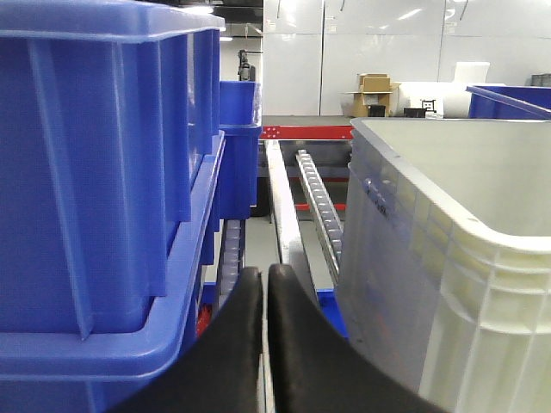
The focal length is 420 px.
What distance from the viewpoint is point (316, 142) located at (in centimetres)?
120.6

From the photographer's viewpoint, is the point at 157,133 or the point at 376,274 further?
the point at 376,274

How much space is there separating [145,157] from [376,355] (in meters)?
0.29

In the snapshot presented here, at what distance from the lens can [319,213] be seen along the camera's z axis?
2.871 feet

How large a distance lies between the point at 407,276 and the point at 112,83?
23.2cm

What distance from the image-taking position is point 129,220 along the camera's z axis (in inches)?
8.11

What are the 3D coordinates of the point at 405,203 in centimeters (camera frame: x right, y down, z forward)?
(9.8, 1.1, 29.8)

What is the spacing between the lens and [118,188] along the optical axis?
7.70 inches

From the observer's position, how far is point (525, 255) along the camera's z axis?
20.1 cm

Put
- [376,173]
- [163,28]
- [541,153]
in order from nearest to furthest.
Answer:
[163,28] → [376,173] → [541,153]

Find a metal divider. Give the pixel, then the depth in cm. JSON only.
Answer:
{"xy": [284, 216], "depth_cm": 75.2}

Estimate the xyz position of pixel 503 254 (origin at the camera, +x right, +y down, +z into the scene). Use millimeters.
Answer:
(114, 32, 205)

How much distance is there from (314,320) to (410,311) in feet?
0.78

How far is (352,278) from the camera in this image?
0.47m

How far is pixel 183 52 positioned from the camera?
0.30 metres

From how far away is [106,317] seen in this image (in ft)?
0.72

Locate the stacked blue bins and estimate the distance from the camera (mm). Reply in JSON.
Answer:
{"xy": [103, 172], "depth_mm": 192}

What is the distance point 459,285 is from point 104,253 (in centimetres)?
18.5

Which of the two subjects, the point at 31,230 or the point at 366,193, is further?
the point at 366,193
